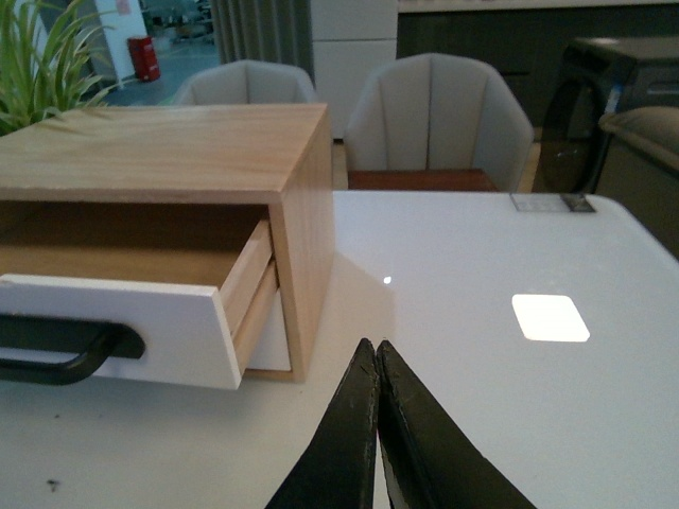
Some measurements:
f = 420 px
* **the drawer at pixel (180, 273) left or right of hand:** left
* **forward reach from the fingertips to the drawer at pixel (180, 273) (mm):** 244
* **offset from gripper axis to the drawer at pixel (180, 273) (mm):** left 151, down 130
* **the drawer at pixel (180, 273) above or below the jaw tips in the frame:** above
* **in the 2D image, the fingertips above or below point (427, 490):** above
